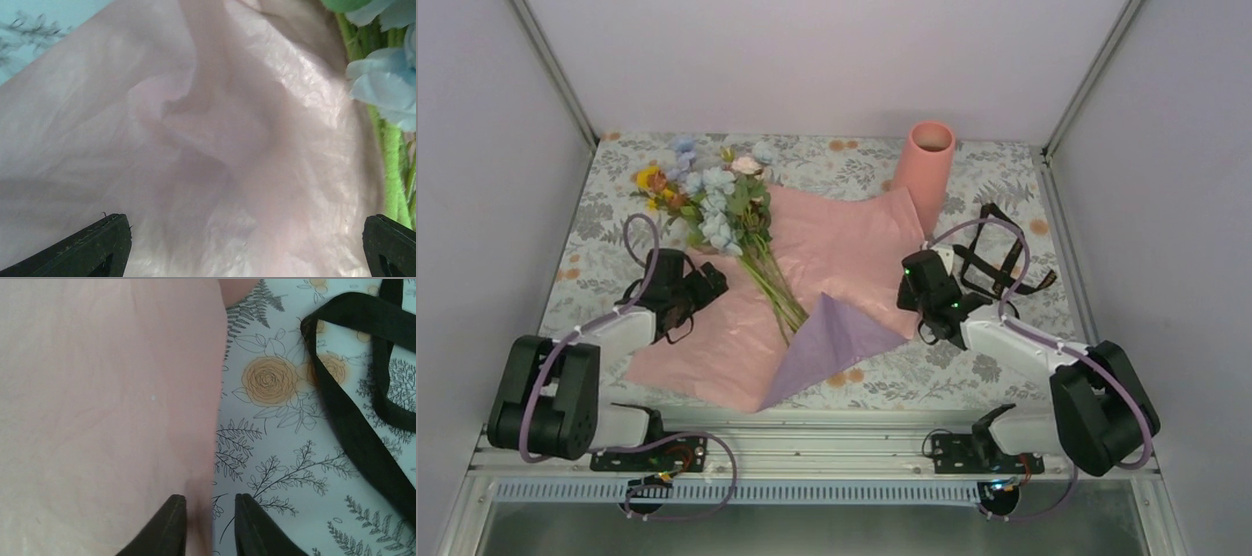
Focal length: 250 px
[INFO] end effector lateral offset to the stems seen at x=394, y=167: right 8 cm
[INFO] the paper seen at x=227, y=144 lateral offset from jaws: left 1 cm
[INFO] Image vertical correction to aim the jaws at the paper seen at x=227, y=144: up
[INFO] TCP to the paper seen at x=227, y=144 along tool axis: 3 cm
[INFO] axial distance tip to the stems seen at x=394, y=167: 4 cm
